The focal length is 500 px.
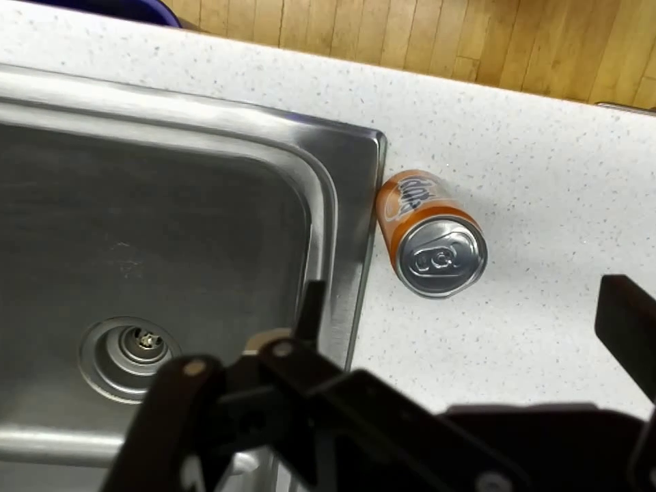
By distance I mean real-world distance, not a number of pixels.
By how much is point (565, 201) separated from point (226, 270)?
343 millimetres

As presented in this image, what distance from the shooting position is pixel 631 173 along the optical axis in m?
0.37

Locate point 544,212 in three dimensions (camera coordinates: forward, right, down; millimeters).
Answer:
(384, 172, -26)

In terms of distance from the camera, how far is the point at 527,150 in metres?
0.36

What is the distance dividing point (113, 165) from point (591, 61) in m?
1.19

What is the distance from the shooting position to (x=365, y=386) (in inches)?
3.74

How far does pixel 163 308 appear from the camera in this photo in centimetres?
56.7

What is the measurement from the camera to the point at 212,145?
36.9 centimetres

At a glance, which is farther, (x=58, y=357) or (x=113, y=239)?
(x=58, y=357)

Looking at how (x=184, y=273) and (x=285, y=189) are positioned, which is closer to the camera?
(x=285, y=189)

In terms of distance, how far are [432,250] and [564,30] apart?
1.18 metres

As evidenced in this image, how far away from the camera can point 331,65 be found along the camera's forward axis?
1.124ft

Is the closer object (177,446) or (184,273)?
(177,446)

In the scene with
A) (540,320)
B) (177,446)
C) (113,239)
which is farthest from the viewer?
(113,239)

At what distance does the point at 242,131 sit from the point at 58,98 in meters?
0.12

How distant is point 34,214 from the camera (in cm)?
52.1

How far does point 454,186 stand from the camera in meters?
0.38

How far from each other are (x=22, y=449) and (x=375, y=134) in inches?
21.76

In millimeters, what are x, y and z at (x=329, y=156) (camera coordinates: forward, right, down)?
(365, 1, -65)

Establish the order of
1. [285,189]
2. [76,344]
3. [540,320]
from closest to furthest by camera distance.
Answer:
1. [540,320]
2. [285,189]
3. [76,344]

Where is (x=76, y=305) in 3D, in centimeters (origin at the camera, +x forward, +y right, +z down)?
(56.4, -26.9, 6.5)

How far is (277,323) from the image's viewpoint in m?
0.54

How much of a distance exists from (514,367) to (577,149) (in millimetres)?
200
